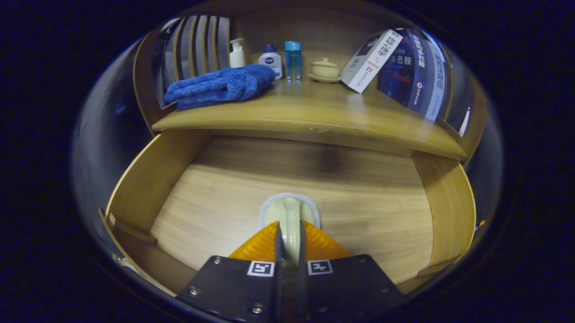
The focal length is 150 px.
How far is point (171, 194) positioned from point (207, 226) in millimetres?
122

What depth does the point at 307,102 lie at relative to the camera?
175mm

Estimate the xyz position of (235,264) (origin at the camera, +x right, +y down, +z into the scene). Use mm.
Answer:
(-32, 63, 61)

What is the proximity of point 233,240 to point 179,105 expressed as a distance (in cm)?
27.0

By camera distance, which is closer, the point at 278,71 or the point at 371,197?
the point at 371,197

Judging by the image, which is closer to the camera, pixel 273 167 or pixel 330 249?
pixel 330 249

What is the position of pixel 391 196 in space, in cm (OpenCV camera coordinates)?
(17.0, 5.6, 20.2)

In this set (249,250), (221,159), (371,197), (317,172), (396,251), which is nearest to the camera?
(249,250)

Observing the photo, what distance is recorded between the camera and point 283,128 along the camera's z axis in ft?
0.45

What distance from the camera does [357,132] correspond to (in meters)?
0.13

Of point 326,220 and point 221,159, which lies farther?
point 221,159

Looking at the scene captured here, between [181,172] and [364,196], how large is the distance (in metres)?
0.35

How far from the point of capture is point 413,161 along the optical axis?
24.3 centimetres

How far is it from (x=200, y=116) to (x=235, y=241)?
198 mm

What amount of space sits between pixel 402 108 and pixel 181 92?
1.312 ft

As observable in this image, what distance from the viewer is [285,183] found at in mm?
234

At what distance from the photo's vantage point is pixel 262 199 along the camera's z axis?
21.1 cm

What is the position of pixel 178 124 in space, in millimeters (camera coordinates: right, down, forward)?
(-166, -72, 158)

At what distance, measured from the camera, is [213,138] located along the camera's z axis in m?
0.33

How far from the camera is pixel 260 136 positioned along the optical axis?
31.3cm

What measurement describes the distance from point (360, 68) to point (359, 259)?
0.32 metres

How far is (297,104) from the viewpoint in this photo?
17.1 cm

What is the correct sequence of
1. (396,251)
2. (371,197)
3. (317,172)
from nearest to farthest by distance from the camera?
(396,251)
(371,197)
(317,172)
